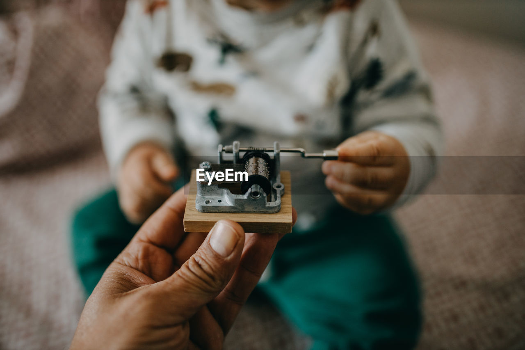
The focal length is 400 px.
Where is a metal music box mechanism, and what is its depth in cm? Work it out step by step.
Pixel: (249, 186)
Endpoints: (195, 198), (336, 150)
Span in pixels = sqrt((336 - 195)**2 + (198 - 150)**2) = 149 px
Actual span ~ 7.1 cm
Distance = focal length * actual span / span in pixels = 400 * 7.1 / 149 = 19.1 cm
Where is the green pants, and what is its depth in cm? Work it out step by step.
Pixel: (305, 274)
Endpoints: (74, 229), (418, 298)
Span in pixels = sqrt((418 - 74)**2 + (298 - 229)**2) = 351 px
Actual span ~ 26.2 cm
Distance = focal length * actual span / span in pixels = 400 * 26.2 / 351 = 29.9 cm
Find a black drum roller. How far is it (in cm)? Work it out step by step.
Pixel: (256, 170)
Endpoints: (255, 151), (266, 195)
Span in pixels = sqrt((266 - 255)**2 + (195 - 151)**2) = 45 px
Actual span ~ 2.1 cm
Distance = focal length * actual span / span in pixels = 400 * 2.1 / 45 = 18.7 cm
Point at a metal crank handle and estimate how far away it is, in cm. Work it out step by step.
Pixel: (290, 149)
Endpoints: (222, 147), (338, 155)
Span in pixels = sqrt((338 - 222)**2 + (155 - 147)**2) = 116 px
Actual span ~ 6.1 cm
Distance = focal length * actual span / span in pixels = 400 * 6.1 / 116 = 21.0 cm
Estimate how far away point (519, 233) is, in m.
0.353
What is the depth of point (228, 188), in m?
0.197
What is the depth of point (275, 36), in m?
0.305
